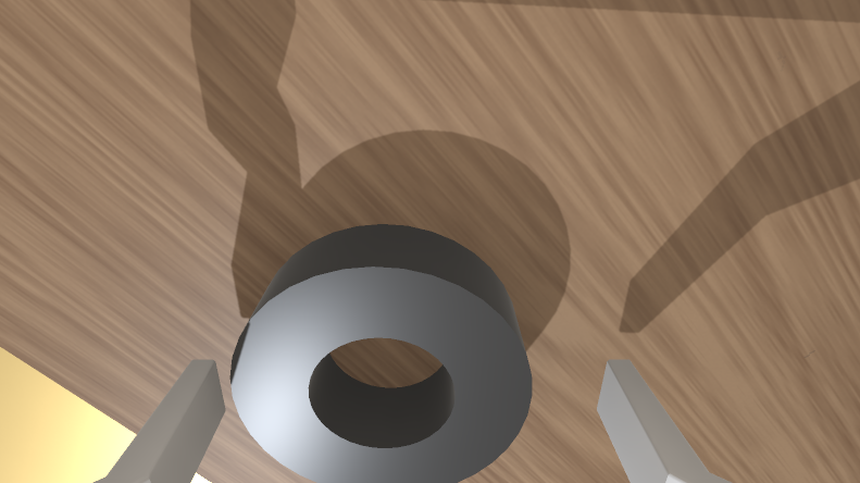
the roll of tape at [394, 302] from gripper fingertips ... 0.027 meters
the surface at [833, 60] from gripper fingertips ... 0.109 meters
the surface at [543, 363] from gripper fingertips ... 0.037 meters
